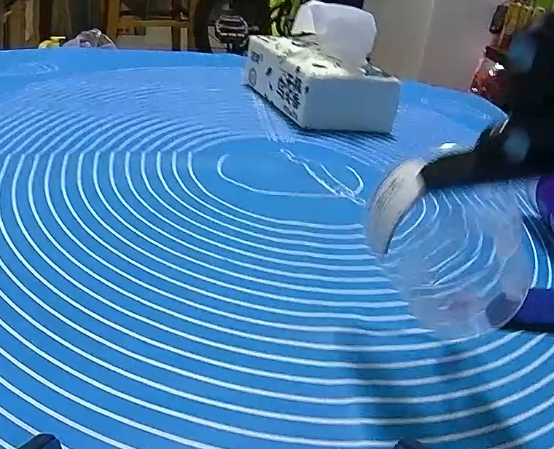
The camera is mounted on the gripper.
The spot at (350, 90) has a depth from the camera of 0.432 m.
The distance from the spot at (350, 90) to the spot at (55, 1) is 1.694 m.
The extra depth of the spot at (194, 173) over the spot at (469, 388) is 0.131 m.
In this image, the depth of the spot at (305, 347) is roughly 0.211 m.
The actual distance between the spot at (463, 404) and the spot at (305, 347) is close to 0.068 m.
From where the picture was taken, the spot at (186, 78) is about 0.530 m away.
Comparing the spot at (55, 1) and the spot at (463, 404), the more distant object is the spot at (55, 1).
